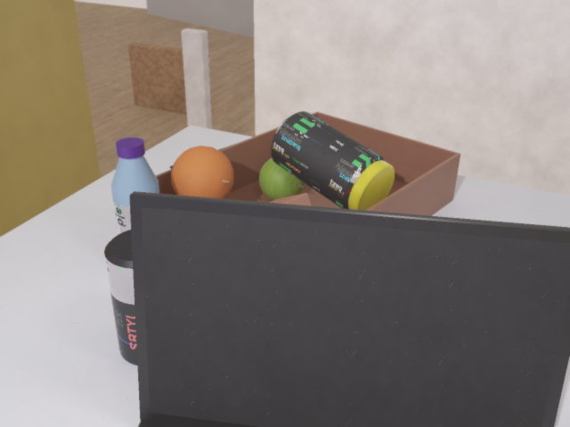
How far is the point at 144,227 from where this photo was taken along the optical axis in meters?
0.451

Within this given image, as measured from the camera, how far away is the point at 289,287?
45.0cm

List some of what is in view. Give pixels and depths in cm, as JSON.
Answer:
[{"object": "jar", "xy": [331, 162], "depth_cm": 73.7}]

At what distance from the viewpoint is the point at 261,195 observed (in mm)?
894

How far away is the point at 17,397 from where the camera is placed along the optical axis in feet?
1.791

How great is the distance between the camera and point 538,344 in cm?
43.5

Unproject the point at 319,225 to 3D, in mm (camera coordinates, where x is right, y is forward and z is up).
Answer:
(24, 431, -9)

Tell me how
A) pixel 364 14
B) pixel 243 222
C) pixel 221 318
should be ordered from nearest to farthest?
1. pixel 243 222
2. pixel 221 318
3. pixel 364 14

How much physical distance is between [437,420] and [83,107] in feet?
3.309

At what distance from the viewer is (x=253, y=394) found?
0.485 m

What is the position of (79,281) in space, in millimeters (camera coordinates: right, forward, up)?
(-239, 703, -79)

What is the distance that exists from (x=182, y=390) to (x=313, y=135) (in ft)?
1.246

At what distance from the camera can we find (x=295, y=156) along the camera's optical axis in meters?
0.767

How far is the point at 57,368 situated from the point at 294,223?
0.302 m

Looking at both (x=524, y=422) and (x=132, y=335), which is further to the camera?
(x=132, y=335)

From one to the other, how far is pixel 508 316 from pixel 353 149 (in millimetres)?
351

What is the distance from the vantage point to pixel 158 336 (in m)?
0.480

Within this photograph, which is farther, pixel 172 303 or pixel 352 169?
pixel 352 169
